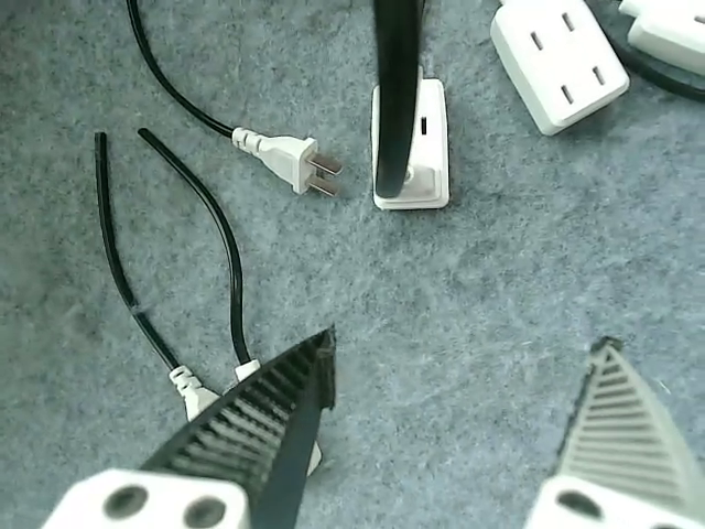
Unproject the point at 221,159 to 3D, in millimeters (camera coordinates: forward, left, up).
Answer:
(233, 61, 49)

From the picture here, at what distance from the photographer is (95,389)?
10.53 inches

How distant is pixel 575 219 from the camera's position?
7.78 inches

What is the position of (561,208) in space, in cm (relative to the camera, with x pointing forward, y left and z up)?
(19.8, -8.3, 2.2)

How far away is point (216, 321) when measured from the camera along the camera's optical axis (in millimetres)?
244

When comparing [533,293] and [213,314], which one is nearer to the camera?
[533,293]

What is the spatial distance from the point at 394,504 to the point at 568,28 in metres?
0.209

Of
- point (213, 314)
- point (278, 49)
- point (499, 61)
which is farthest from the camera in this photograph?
point (213, 314)

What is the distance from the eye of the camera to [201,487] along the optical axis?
76 millimetres

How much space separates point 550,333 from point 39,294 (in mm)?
259

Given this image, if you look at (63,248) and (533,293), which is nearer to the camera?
(533,293)

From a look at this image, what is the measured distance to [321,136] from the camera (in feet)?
0.721

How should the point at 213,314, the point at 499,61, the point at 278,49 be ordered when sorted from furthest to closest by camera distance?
the point at 213,314 > the point at 278,49 > the point at 499,61

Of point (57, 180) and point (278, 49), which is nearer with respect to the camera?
point (278, 49)

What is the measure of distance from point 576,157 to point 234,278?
15.2 centimetres

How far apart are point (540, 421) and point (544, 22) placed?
0.155 metres

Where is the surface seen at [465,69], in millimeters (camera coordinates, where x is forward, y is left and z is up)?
(201, -46, 78)

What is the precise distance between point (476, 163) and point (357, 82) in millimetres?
62

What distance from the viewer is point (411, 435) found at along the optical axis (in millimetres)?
225

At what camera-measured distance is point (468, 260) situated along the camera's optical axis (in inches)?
8.26

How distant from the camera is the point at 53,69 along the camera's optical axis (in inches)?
9.92

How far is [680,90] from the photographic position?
181 millimetres

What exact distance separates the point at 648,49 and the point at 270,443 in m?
0.183
